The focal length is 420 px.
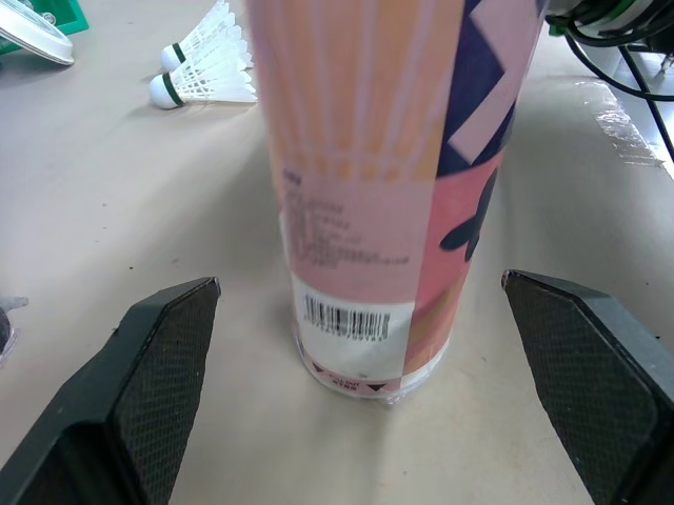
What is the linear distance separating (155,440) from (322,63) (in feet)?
0.224

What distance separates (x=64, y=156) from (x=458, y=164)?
28.2 cm

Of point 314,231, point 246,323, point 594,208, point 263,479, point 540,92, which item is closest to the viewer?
point 314,231

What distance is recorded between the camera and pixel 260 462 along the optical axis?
0.130 m

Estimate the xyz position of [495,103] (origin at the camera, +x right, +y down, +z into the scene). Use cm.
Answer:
(3.0, -2.8, 7.8)

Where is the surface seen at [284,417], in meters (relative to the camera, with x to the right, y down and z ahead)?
(-0.018, 0.056, 0.140)

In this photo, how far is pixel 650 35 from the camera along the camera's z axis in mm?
286

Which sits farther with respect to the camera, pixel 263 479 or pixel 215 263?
pixel 215 263

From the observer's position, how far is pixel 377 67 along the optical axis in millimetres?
69

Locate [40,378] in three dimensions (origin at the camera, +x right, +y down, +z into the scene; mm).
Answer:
(-111, 48, 155)

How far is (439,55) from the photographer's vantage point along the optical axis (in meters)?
0.068

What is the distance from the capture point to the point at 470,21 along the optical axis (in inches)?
2.58

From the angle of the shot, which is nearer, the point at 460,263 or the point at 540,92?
the point at 460,263

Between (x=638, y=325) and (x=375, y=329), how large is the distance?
63mm

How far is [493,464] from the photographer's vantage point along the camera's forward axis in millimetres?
129

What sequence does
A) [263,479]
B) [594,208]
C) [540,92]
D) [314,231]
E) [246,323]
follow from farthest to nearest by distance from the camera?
[540,92] → [594,208] → [246,323] → [263,479] → [314,231]

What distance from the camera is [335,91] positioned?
0.073 meters

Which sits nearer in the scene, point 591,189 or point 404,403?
point 404,403

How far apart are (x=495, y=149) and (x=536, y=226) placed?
14.5 cm

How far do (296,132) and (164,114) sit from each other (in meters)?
0.274

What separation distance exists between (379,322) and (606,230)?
0.161m

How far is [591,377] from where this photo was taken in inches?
2.72

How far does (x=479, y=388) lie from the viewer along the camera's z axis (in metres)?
0.147
